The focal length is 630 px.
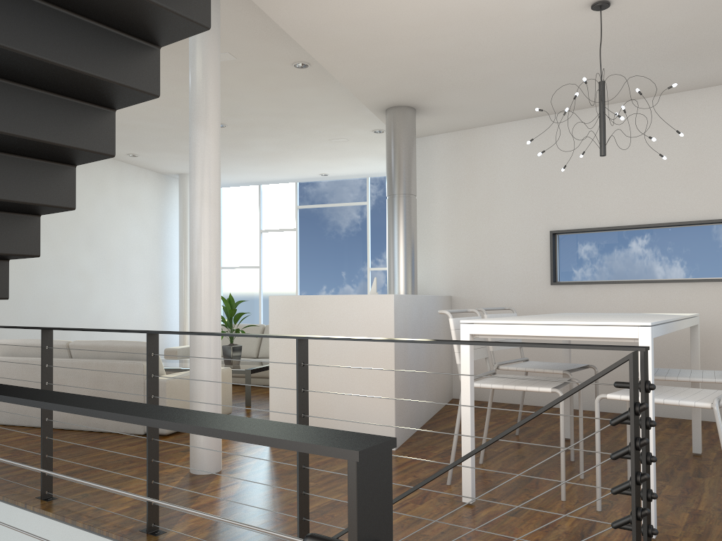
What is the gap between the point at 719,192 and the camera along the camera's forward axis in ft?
13.4

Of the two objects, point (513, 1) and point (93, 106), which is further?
point (513, 1)

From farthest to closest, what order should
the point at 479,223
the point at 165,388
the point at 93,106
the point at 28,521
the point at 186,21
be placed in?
the point at 479,223 > the point at 165,388 > the point at 28,521 > the point at 93,106 > the point at 186,21

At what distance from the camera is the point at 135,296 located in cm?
726

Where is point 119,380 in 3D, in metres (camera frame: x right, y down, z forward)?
(-1.49, 0.58, 3.85)

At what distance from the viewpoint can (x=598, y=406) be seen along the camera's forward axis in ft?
7.84

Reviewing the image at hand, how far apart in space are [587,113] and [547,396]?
6.92ft

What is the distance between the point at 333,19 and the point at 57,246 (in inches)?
169

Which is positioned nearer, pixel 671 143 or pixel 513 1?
pixel 513 1

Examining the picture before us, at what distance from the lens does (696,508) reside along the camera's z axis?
7.90ft

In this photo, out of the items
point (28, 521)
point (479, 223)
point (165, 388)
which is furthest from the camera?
point (479, 223)

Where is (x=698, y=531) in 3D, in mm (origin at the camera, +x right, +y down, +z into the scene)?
(1170, 849, 2167)

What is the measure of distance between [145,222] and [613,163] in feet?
17.4

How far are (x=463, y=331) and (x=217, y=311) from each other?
3.95 ft

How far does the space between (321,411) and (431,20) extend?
2141mm

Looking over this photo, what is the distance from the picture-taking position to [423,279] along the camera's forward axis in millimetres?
5301

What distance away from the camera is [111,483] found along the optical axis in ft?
9.18

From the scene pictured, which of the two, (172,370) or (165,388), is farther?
(172,370)

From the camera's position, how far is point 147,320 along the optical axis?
7465 mm

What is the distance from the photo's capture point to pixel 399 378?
3476 mm

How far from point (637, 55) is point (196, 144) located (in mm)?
2522

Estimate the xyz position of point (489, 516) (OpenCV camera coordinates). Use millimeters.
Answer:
(480, 858, 2332)

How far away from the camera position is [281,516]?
235cm
